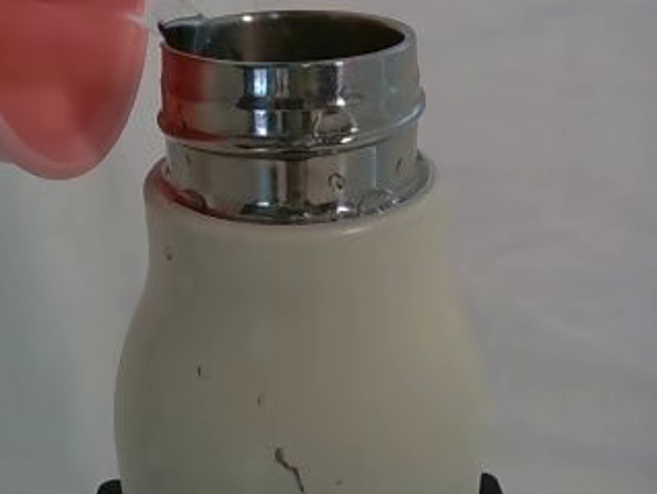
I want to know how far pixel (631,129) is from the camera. About 502mm.
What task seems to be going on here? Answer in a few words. Pouring liquid into a bottle
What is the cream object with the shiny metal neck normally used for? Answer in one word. Drinking
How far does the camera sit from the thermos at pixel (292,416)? About 122mm.
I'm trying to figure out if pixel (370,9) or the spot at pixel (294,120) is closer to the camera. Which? The spot at pixel (294,120).
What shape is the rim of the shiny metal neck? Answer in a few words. Round, like a ring
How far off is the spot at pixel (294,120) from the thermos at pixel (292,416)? About 44mm.
